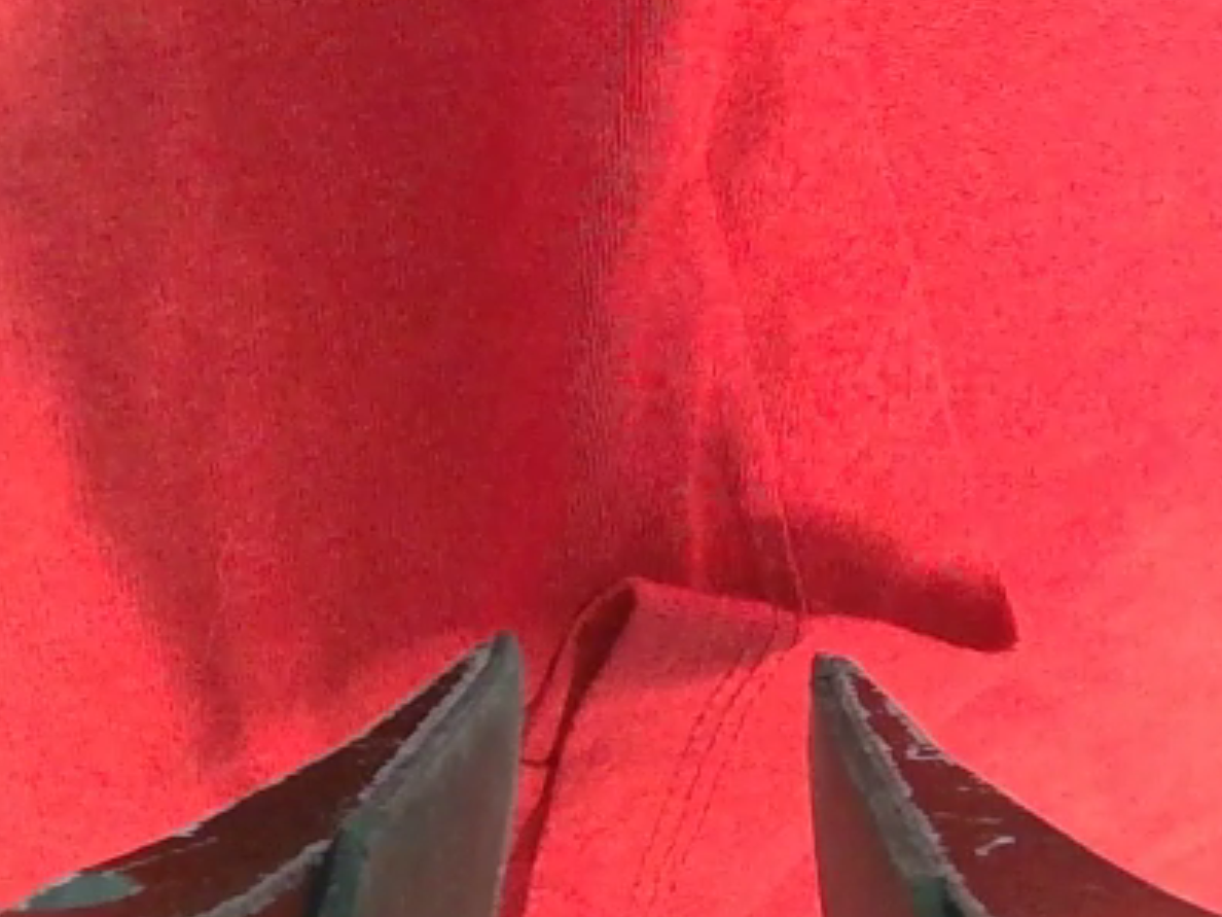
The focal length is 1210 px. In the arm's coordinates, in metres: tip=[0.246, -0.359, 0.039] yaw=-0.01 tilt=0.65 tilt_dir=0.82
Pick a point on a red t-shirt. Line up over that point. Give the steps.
Red t-shirt: at (1075, 254)
Spot straight below the gripper: (640, 650)
Offset right in the image: about 0.080 m
Offset up in the image: about 0.042 m
Image right, in the arm's axes = (cos(yaw), sin(yaw)) = (cos(-0.01), sin(-0.01)) = (1.000, -0.010)
Image up, in the arm's axes = (-sin(yaw), cos(yaw)) = (0.010, 1.000)
Move = offset right * image right + offset up * image up = 0.080 * (1.000, -0.010) + 0.042 * (0.010, 1.000) = (0.080, 0.041) m
New position = tip + move = (0.246, -0.359) + (0.080, 0.041) = (0.326, -0.318) m
Distance to move = sqrt(0.080^2 + 0.041^2) = 0.090 m
Lined up before moving (within 0.02 m)? 0.090 >= 0.02, so no
